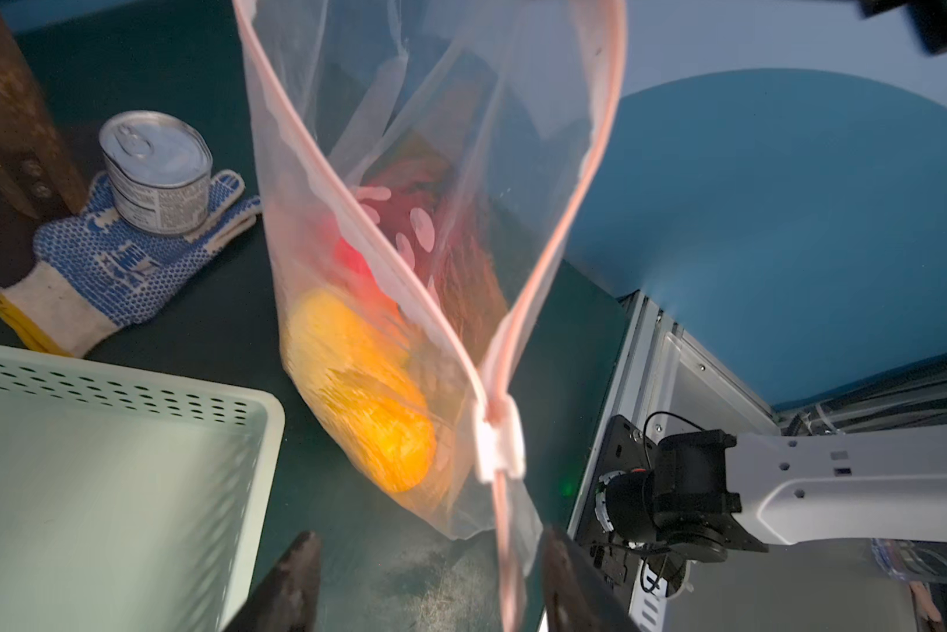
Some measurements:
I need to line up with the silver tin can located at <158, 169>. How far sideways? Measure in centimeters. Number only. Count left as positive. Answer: 21.0
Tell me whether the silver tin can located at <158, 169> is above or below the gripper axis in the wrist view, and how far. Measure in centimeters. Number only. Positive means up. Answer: 4.4
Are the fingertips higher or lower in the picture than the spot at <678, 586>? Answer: higher
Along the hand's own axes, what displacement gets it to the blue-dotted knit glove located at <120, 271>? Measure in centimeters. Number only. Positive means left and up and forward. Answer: (25.1, -2.8, 23.5)
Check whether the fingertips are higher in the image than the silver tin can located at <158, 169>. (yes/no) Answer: no
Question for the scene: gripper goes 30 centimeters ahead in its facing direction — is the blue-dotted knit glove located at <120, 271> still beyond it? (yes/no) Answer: no
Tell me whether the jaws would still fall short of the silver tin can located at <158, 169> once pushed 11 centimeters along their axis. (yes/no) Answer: yes
